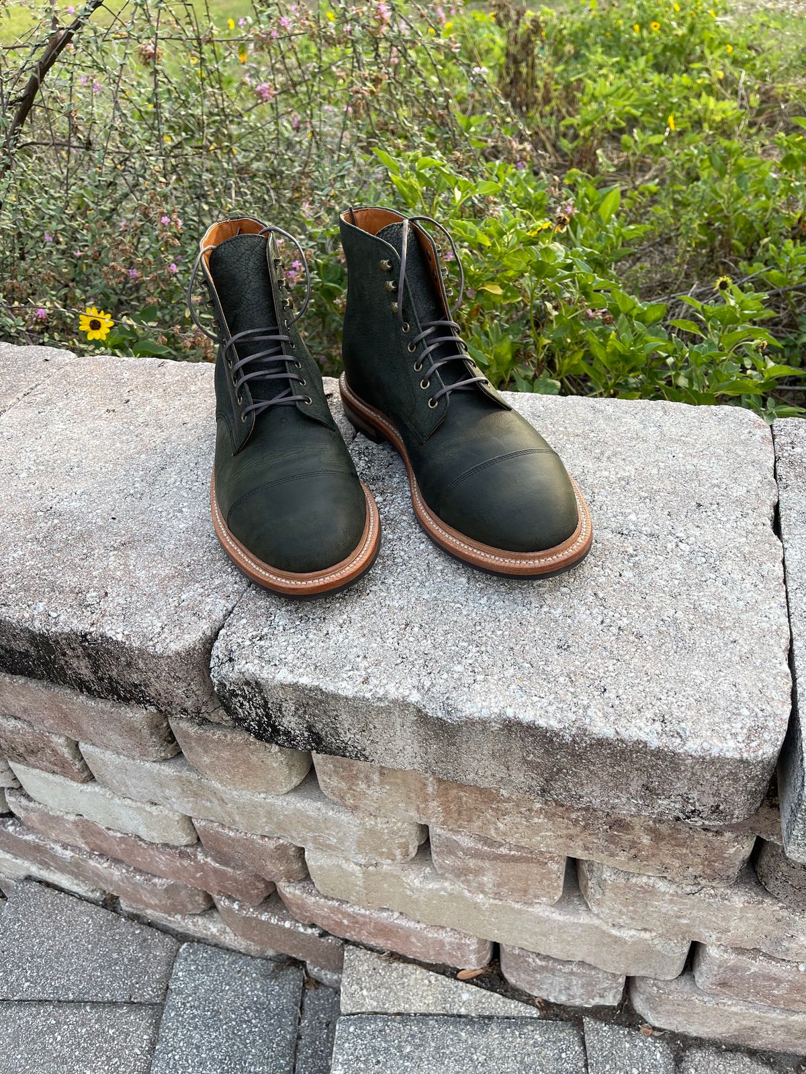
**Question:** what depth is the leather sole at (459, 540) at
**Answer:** around 28.3 inches

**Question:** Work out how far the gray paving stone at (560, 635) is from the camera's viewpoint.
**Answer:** around 26.9 inches

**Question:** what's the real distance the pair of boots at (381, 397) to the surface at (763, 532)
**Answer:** around 11.4 inches

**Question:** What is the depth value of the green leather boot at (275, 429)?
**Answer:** around 29.9 inches

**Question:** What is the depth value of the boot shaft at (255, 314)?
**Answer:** around 30.4 inches

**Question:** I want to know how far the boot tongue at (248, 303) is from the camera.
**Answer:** around 30.3 inches

